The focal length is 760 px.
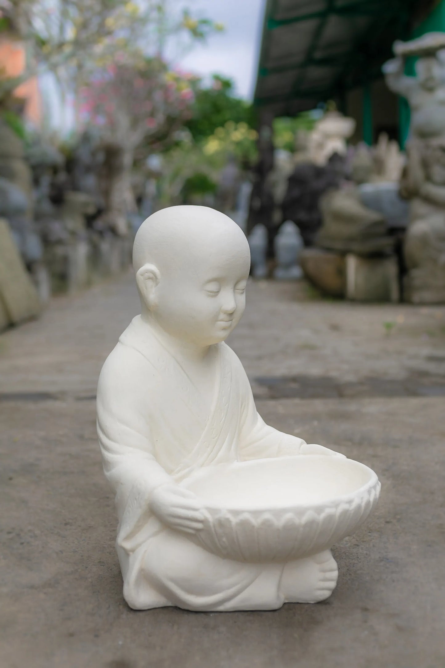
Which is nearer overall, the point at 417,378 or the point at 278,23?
the point at 417,378

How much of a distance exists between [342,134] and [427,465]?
60.7ft

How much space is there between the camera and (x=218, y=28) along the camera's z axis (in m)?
17.8

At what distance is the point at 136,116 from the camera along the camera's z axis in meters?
22.1

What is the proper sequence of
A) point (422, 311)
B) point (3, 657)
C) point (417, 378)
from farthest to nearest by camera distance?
point (422, 311), point (417, 378), point (3, 657)

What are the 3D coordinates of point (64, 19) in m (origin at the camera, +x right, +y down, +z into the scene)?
(-2.33, -4.64, 11.20)

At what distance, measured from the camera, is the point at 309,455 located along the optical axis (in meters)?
2.24

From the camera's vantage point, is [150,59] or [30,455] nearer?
[30,455]

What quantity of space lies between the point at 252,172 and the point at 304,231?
1514 mm

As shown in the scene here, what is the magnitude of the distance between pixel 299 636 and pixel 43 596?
725 mm

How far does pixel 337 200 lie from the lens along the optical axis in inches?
368

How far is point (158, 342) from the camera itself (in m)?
2.17

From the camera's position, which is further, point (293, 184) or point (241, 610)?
point (293, 184)

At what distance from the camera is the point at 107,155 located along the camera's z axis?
55.1 feet

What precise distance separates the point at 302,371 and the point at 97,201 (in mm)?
9604

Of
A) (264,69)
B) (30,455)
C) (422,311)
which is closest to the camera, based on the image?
(30,455)

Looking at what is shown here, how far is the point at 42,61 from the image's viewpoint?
39.5ft

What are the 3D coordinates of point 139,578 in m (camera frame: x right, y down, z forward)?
(-0.22, 0.64, 1.99)

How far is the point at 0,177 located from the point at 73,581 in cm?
804

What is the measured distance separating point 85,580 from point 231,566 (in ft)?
1.64

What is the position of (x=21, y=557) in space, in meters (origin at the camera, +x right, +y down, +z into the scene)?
(-0.63, 0.70, 2.37)

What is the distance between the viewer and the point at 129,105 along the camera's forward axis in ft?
71.2

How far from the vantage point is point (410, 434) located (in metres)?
3.69
